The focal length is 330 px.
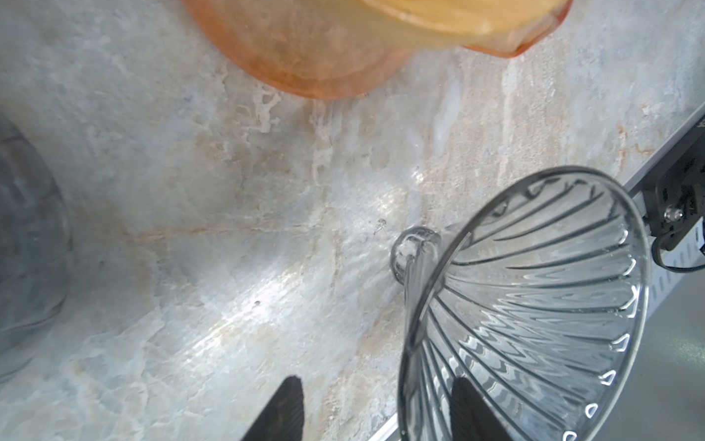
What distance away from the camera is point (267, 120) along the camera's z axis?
14.2 centimetres

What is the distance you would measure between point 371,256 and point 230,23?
114mm

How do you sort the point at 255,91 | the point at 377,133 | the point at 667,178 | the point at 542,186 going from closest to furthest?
the point at 542,186 < the point at 255,91 < the point at 377,133 < the point at 667,178

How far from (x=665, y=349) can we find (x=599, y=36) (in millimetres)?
284

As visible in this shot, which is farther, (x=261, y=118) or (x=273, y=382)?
(x=273, y=382)

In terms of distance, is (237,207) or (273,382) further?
(273,382)

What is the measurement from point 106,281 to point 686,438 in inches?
21.88

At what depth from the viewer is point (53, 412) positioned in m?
0.14

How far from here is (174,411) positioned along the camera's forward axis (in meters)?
0.15

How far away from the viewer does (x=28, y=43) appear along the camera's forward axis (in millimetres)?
113

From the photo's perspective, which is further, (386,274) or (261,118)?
(386,274)

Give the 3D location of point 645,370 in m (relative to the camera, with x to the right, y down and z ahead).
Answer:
(0.271, 0.130, 0.292)

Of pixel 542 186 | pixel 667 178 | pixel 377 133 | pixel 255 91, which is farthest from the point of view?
pixel 667 178

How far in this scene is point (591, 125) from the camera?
0.688 ft

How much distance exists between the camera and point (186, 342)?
151 millimetres

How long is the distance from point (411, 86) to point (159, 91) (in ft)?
0.35

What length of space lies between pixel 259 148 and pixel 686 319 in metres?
0.42

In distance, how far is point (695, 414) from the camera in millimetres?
350

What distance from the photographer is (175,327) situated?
14.7 cm

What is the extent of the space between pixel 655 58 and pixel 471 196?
18.4 cm

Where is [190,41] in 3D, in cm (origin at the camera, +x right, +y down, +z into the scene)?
(-6.0, -6.3, 12.7)

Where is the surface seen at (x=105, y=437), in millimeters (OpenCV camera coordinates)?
(-99, 82, 148)

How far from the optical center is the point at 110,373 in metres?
0.14
